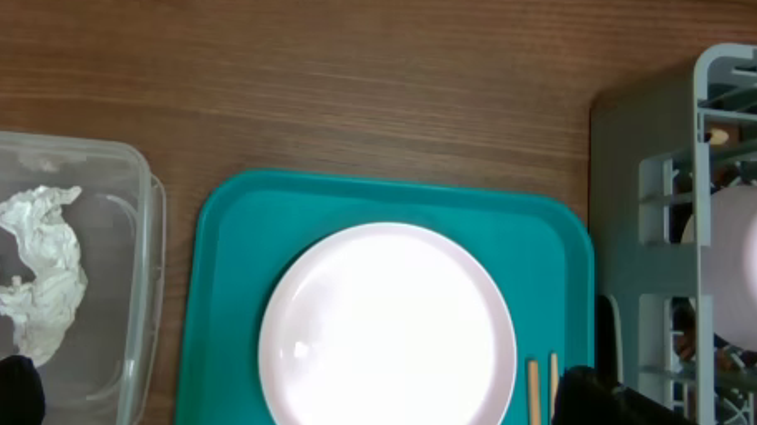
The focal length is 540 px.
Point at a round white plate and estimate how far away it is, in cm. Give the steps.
Position in the image: (385, 342)
Edge pixels: (259, 356), (515, 356)
Size in the image = 515 - 259 = 256 px
Physical size: about 18.6 cm
Depth = focal length * physical size / size in the image = 540 * 18.6 / 256 = 39.2 cm
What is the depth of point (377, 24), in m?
0.45
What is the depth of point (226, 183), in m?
0.40
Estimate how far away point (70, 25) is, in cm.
42.7
